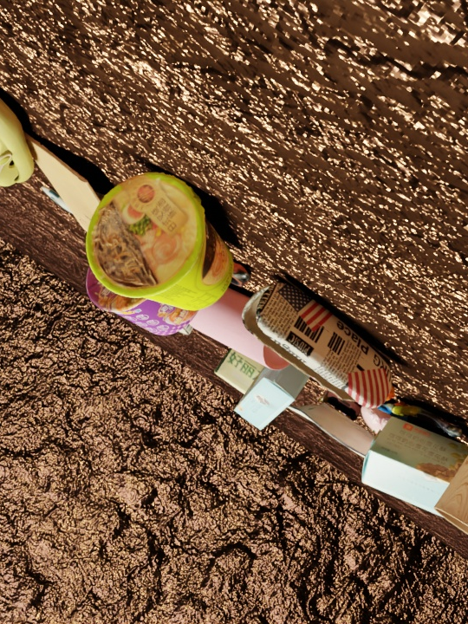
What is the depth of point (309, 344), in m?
0.734
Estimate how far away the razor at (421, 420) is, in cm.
90.3
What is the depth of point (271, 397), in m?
1.046
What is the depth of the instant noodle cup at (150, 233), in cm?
73.2
